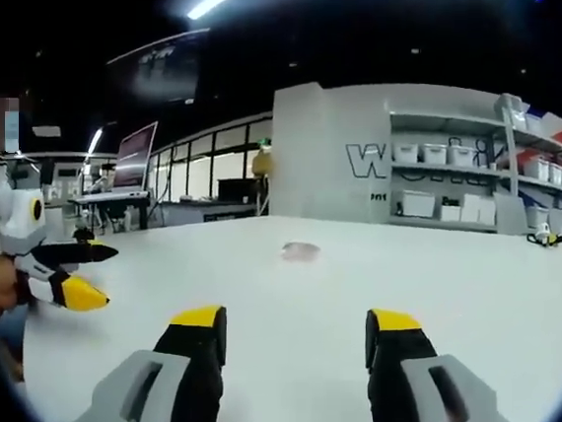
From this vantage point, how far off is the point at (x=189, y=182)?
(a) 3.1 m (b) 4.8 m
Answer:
(b)
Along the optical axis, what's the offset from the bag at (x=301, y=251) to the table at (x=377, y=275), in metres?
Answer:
-0.1 m
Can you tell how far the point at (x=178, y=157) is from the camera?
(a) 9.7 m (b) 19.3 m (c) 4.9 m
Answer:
(c)
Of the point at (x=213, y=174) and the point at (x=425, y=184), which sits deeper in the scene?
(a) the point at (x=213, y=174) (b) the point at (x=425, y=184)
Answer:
(a)
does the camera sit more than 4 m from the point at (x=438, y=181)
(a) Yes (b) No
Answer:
(b)
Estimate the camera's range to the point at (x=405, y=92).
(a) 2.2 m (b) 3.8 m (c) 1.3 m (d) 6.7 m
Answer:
(a)
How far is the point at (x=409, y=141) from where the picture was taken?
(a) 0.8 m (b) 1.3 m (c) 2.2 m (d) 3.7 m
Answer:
(c)
